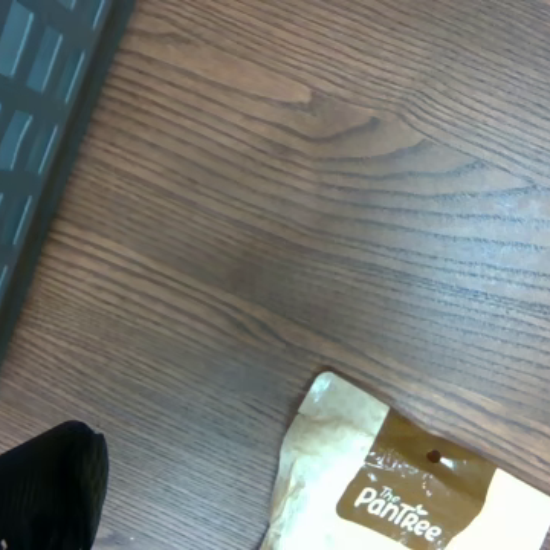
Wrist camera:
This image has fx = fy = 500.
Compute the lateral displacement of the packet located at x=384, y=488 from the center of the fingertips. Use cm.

right 2.5 cm

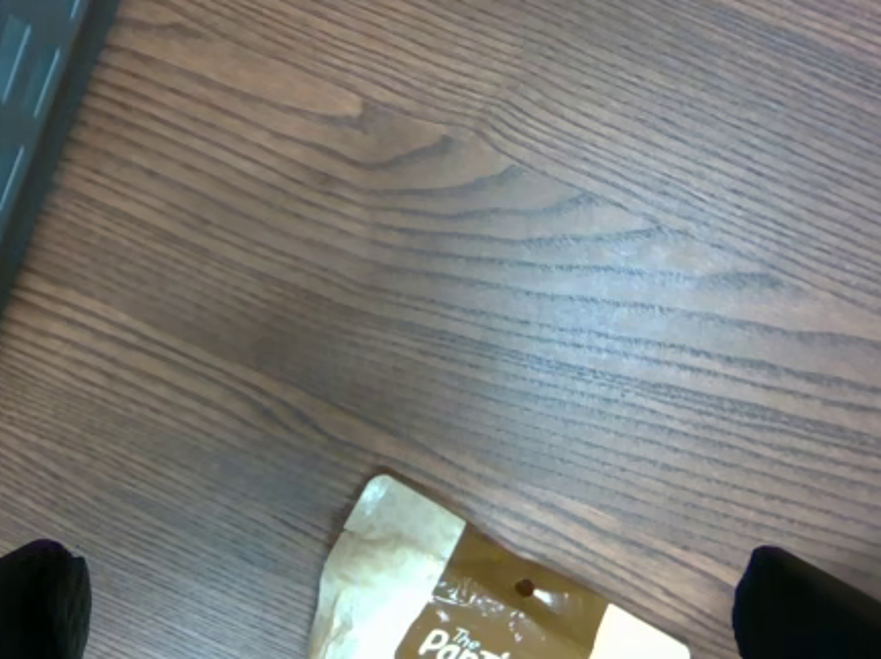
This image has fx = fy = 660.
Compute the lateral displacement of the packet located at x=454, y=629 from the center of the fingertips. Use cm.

right 2.3 cm

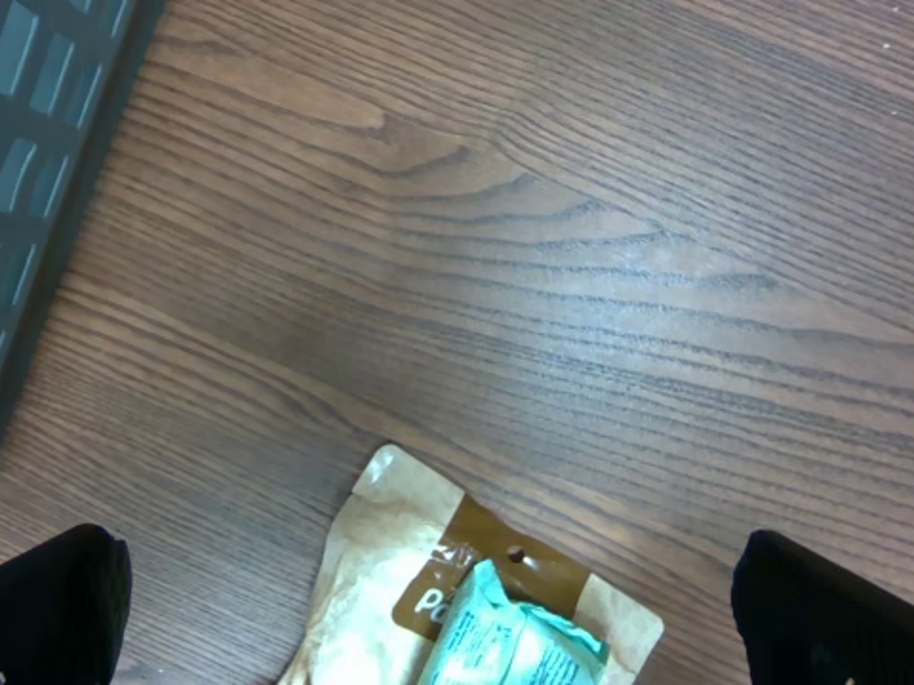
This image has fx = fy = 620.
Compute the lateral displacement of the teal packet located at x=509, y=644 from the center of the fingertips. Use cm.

right 3.7 cm

